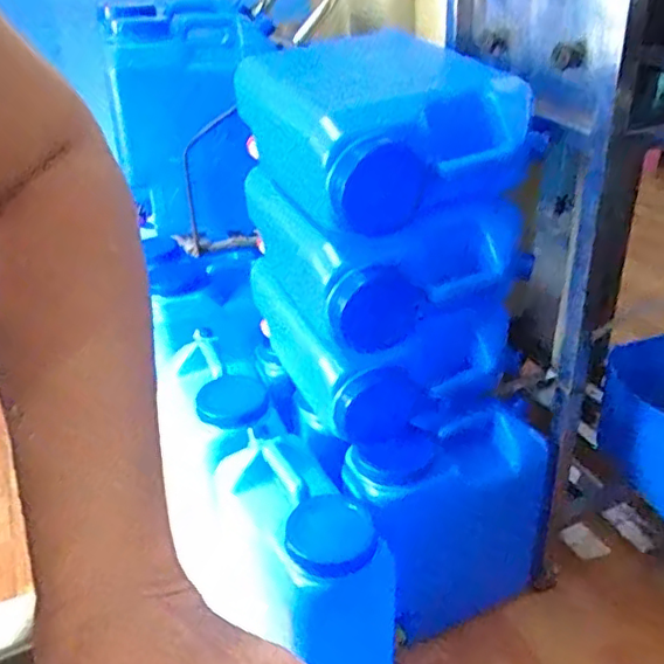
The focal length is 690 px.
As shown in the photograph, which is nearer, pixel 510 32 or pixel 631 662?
pixel 510 32

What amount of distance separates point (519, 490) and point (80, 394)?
1.022 m

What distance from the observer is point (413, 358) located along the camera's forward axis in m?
1.130

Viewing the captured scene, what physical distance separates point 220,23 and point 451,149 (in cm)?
78.5

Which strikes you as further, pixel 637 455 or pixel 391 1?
pixel 391 1

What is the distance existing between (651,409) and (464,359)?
15.58 inches

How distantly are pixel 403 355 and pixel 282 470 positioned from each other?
26.9cm

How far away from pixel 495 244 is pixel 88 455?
2.836 feet

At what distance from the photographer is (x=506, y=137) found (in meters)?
0.945

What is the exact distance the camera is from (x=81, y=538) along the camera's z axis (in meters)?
0.244

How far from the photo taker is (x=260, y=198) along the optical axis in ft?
3.896

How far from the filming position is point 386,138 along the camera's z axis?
2.987ft

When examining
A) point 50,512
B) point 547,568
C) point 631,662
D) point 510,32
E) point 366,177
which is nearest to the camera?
point 50,512

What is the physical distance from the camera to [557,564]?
142.7cm

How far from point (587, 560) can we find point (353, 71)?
111.1cm

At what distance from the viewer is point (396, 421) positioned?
116.7 centimetres

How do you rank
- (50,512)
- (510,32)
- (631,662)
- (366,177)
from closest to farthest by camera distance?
(50,512) < (366,177) < (510,32) < (631,662)

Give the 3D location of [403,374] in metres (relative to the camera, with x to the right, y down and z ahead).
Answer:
(0.119, 0.071, 1.136)

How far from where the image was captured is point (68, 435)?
0.858 feet

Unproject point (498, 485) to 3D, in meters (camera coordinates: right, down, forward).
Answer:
(0.283, 0.261, 1.166)

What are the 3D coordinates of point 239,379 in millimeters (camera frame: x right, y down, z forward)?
(-174, 89, 1290)

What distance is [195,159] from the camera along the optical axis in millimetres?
1578

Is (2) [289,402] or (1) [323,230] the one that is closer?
(1) [323,230]
